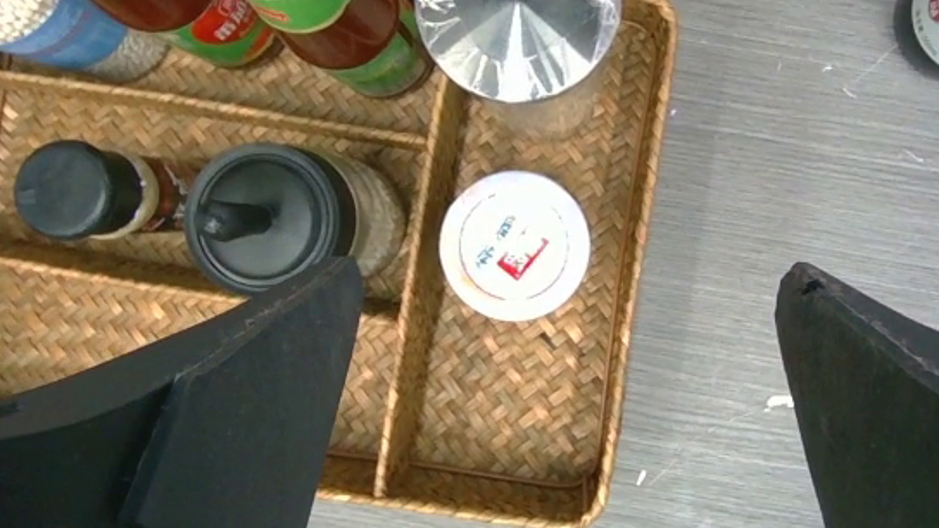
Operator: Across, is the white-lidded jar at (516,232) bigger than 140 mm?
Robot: no
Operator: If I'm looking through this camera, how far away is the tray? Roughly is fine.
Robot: 395 mm from the camera.
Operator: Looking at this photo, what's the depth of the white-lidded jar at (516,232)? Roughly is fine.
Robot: It's roughly 303 mm from the lens.
